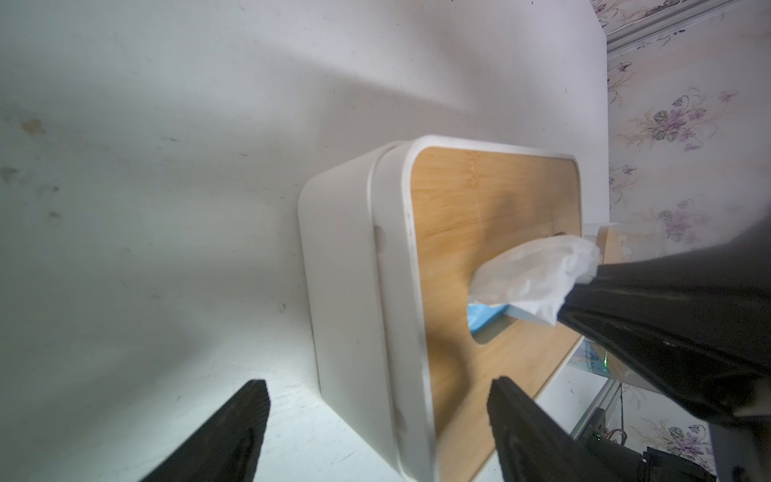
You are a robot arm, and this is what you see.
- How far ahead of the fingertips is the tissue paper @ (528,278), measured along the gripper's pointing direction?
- 23 millimeters or so.
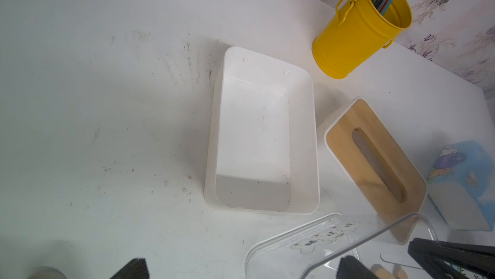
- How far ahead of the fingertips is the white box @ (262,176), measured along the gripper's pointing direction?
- 169 millimeters or so.
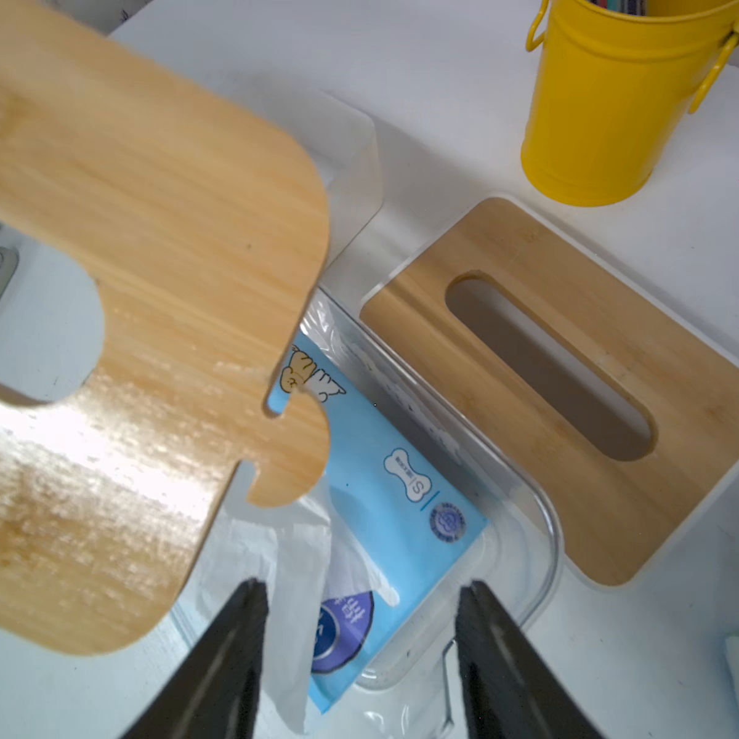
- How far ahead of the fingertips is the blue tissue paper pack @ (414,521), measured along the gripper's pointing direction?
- 70 millimeters or so.
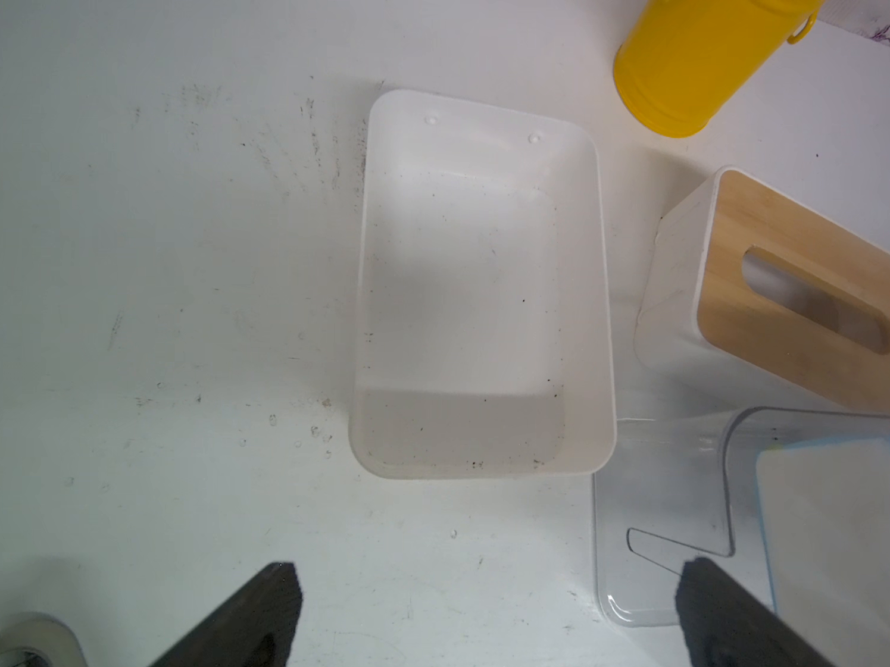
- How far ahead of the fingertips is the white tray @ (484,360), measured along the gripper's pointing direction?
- 155 millimeters or so.
